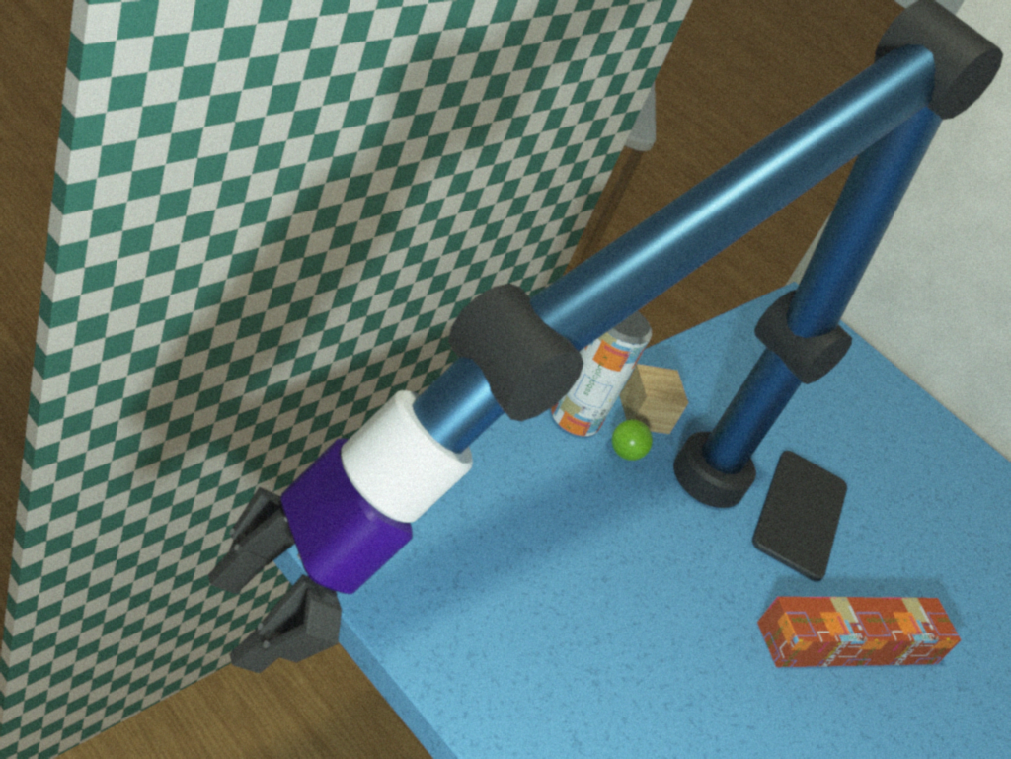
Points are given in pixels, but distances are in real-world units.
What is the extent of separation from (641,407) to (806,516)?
196 millimetres

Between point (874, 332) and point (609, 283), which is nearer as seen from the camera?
point (609, 283)

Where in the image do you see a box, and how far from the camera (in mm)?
[857,632], 1071 mm

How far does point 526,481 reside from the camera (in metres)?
1.13

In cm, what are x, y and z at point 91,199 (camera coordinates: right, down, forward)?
(-36.2, -15.8, 106.8)

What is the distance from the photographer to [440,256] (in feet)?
5.08

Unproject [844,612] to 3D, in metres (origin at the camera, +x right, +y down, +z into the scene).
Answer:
(0.301, 0.206, 1.083)

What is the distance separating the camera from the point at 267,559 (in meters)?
0.84

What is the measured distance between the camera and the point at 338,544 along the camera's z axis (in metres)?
0.75

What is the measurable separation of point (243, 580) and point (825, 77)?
13.624 feet

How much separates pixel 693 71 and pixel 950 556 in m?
3.20

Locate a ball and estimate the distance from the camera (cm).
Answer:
(632,440), 116.8 cm

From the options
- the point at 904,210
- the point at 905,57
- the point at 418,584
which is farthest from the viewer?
the point at 904,210

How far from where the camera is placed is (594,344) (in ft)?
3.70

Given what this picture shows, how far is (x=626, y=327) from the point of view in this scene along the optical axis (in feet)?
3.67

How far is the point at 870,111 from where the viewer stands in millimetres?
811

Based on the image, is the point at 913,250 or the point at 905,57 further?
the point at 913,250

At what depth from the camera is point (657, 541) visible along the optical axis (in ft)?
3.70

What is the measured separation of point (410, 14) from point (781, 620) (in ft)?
2.19
